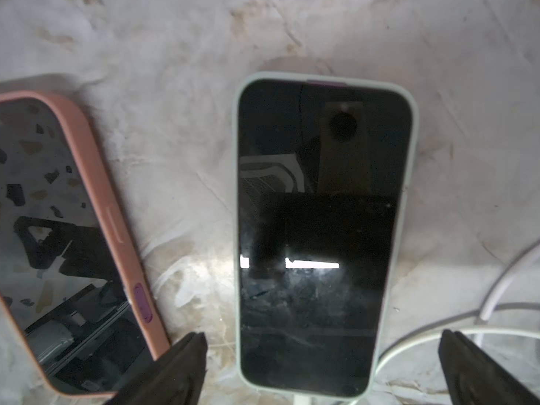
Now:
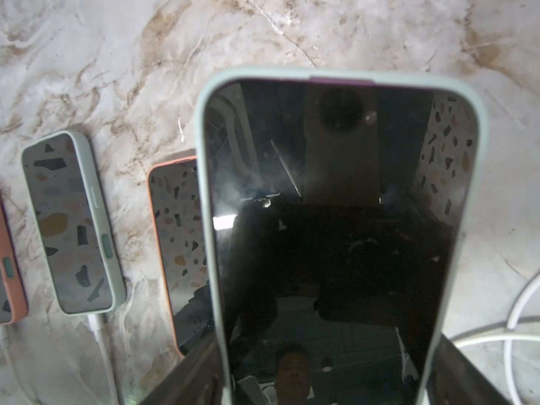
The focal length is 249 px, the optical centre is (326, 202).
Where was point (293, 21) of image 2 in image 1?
out of view
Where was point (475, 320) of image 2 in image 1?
[443, 313]
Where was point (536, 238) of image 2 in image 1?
[521, 215]
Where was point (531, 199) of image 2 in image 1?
[522, 167]
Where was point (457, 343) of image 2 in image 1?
[421, 339]
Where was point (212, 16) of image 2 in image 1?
out of view
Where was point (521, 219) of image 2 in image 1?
[507, 193]
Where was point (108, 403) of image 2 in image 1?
out of view
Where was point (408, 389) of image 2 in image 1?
moved
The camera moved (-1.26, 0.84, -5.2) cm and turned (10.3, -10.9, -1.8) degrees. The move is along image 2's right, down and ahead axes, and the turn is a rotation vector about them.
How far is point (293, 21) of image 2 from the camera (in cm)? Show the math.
In image 1: out of view, so can't triangulate
Estimated depth: about 16.8 cm
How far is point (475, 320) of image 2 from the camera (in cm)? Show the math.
In image 1: (443, 313)
Lens distortion: small, but non-square pixels can throw off triangulation
Estimated depth: about 15.7 cm
